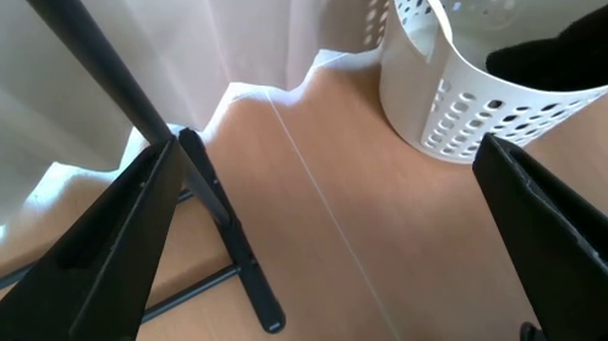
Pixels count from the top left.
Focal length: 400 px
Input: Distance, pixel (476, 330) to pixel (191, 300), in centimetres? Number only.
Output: 48.8
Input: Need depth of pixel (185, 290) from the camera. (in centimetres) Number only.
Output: 68.6
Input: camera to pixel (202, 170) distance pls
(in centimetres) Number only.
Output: 75.5
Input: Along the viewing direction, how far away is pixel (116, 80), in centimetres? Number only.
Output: 27.6
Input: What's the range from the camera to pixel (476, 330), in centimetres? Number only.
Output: 67.6
